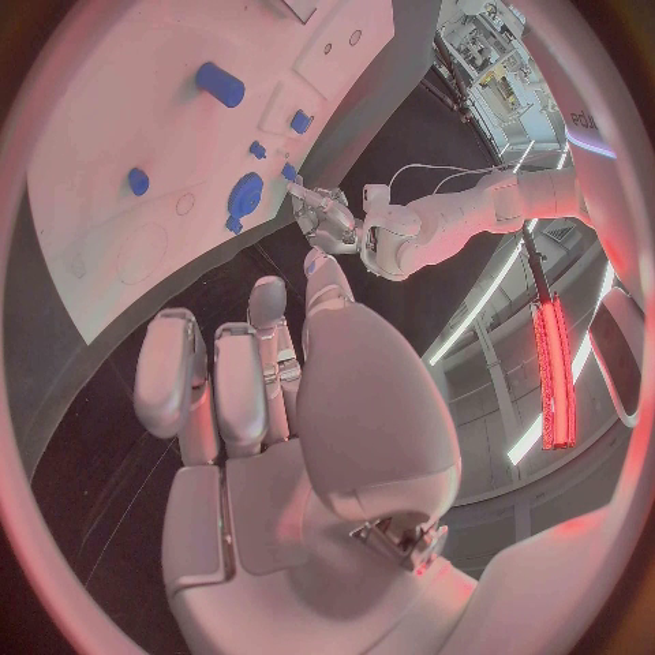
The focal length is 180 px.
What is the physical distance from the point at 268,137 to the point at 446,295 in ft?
4.27

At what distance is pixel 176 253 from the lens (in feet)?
0.59

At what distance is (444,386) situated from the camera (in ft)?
7.18

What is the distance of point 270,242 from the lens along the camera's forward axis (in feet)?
2.65

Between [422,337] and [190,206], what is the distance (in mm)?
1354

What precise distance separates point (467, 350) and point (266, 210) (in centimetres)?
294.0

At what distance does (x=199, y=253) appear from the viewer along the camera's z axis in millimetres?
229

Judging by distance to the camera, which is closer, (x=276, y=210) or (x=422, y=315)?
(x=276, y=210)

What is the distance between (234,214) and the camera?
228 millimetres

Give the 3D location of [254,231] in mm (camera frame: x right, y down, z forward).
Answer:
(-143, -165, 358)

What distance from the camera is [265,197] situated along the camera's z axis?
0.964ft

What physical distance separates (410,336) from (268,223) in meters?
1.11

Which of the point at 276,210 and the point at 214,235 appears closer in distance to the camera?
the point at 214,235

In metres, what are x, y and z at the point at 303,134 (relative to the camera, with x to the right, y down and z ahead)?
(-0.027, -0.241, 0.225)

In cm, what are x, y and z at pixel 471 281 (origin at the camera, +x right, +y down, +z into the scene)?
(107.9, -26.3, 104.4)

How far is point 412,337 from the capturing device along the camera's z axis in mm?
1194

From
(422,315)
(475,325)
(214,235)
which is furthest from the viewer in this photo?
(475,325)

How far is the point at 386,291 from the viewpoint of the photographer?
1.12 metres

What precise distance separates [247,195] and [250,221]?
0.321ft

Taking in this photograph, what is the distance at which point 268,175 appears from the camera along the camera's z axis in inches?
9.84

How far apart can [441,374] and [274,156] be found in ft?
8.92

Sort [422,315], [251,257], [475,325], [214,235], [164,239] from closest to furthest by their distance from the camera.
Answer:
[164,239], [214,235], [251,257], [422,315], [475,325]
